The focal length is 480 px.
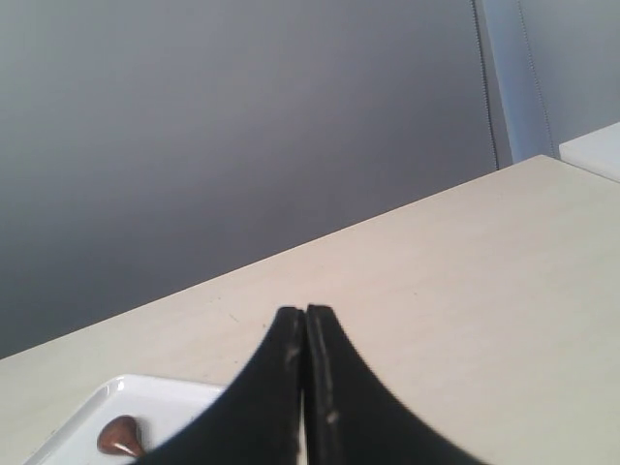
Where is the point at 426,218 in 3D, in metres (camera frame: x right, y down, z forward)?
(0.159, 0.008, 0.643)

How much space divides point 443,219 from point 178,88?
0.493 m

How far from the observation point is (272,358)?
0.291 ft

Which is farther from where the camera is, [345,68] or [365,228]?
[345,68]

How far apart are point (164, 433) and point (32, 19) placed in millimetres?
658

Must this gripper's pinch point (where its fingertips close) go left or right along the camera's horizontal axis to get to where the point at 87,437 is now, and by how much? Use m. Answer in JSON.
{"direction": "left", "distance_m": 0.217}

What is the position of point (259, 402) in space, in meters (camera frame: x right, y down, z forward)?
(-0.008, 0.030, 0.075)

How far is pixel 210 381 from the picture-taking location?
19.21 inches

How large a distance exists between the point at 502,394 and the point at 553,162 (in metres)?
0.420

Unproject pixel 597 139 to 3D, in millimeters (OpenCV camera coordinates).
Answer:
(387, -98, 647)

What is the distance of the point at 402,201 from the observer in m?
0.970

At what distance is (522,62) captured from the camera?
882mm

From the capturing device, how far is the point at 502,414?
0.340 meters

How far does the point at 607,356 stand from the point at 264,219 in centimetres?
65.7

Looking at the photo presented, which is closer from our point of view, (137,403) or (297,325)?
(297,325)

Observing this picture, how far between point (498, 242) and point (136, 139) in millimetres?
613

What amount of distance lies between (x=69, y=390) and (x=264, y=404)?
0.594 metres

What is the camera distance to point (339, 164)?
0.915 m

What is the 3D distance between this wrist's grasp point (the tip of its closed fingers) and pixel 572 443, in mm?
272

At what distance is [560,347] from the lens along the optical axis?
0.374 metres

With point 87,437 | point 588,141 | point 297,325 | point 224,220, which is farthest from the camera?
point 224,220

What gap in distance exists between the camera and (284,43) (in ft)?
2.698

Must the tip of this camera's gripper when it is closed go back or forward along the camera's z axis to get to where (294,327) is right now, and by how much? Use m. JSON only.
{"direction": "back", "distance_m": 0.019}

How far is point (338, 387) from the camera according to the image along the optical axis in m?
0.080

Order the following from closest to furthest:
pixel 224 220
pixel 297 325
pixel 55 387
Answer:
pixel 297 325 < pixel 55 387 < pixel 224 220

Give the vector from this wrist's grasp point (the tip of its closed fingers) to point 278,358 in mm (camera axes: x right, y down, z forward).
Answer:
(-5, -5, -31)
